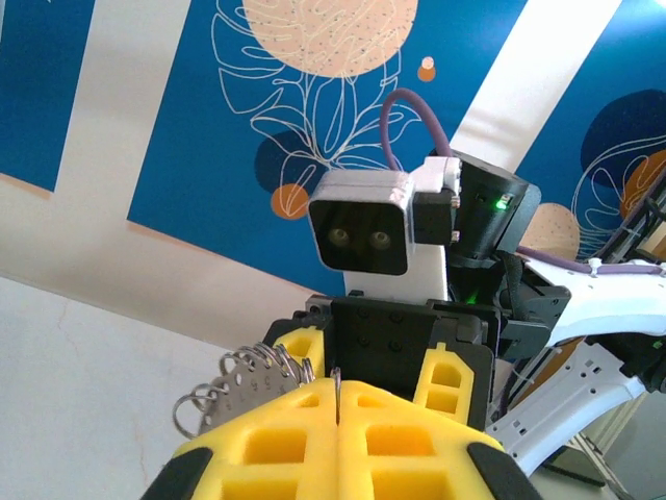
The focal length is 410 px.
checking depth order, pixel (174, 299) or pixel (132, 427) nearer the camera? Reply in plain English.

Out of pixel (174, 299) and pixel (132, 427), closest to the camera is pixel (132, 427).

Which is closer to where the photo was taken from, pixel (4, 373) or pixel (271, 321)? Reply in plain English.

For pixel (4, 373) versus pixel (271, 321), closer to the camera is pixel (4, 373).

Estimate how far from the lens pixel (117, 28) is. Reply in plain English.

The z-distance from the camera to pixel (117, 28) is 544mm.

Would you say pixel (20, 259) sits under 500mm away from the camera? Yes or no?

No.

